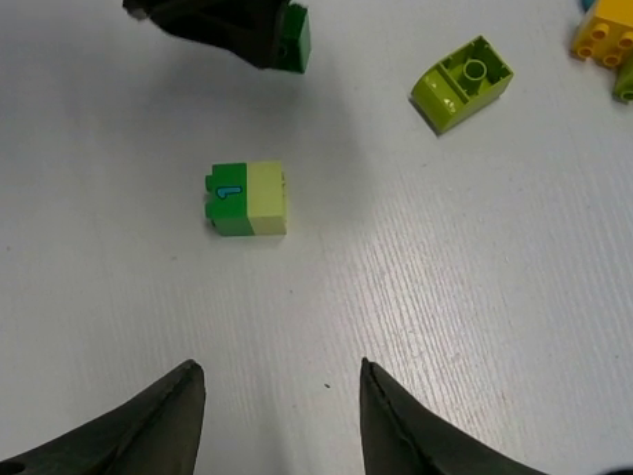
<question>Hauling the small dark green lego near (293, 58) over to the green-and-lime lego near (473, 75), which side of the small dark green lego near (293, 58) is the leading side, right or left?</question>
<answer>Right.</answer>
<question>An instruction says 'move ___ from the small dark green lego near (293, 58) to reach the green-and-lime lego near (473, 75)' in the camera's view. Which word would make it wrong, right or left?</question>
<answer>Left.</answer>
